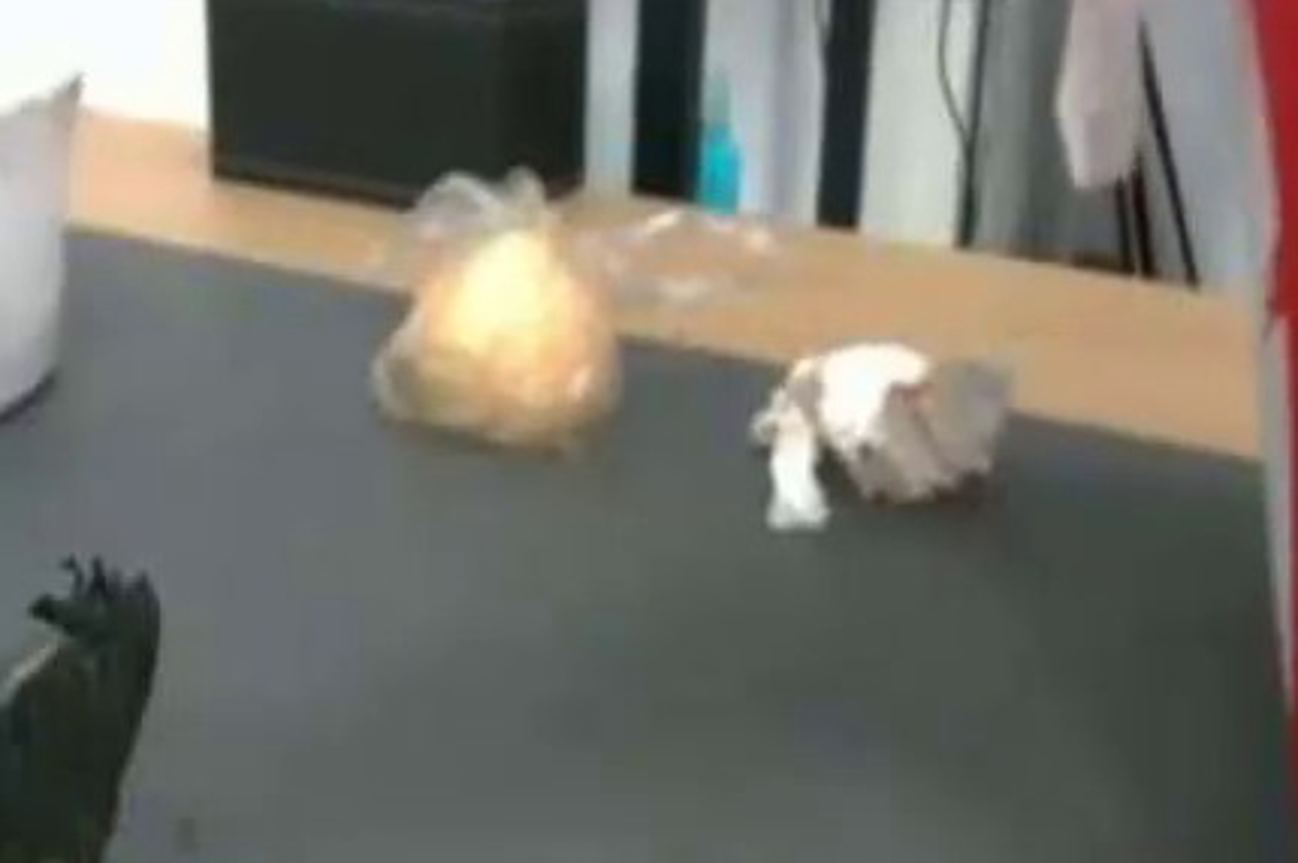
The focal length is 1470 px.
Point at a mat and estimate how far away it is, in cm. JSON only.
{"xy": [559, 746], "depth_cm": 38.5}
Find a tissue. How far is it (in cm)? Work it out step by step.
Location: (882, 417)
Edge pixels: (764, 454), (1009, 390)
Apparent size = sqrt((1009 - 764)^2 + (454 - 390)^2) = 253 px
Real size: about 8.5 cm
Distance = focal length * real size / apparent size = 1470 * 8.5 / 253 = 49.4 cm
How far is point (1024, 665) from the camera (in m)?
0.43
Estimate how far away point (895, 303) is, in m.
0.74
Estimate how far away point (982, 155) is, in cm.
216.0
